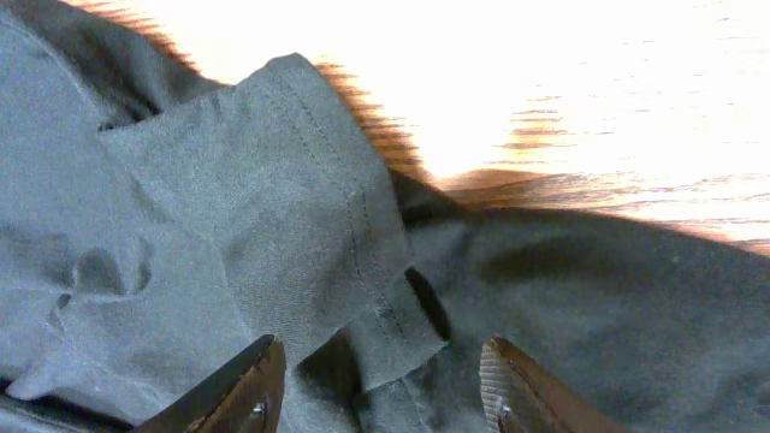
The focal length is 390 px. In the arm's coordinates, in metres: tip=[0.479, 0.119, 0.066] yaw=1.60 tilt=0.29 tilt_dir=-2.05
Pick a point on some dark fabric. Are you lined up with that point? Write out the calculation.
Dark fabric: pixel (214, 224)
Spot straight below the gripper: (424, 258)
Error right in the picture ≈ -0.084 m
Error up in the picture ≈ 0.011 m
Picture right, in the arm's axes = (cos(yaw), sin(yaw)) = (cos(1.60), sin(1.60)) = (-0.029, 1.000)
Picture up, in the arm's axes = (-sin(yaw), cos(yaw)) = (-1.000, -0.029)
Move = error right * picture right + error up * picture up = -0.084 * (-0.029, 1.000) + 0.011 * (-1.000, -0.029) = (-0.009, -0.084) m
Target = tip + move = (0.479, 0.119) + (-0.009, -0.084) = (0.470, 0.035) m
Length of the move = sqrt((-0.009)^2 + (-0.084)^2) = 0.084 m
Lined up (within 0.02 m)? 0.084 >= 0.02, so no
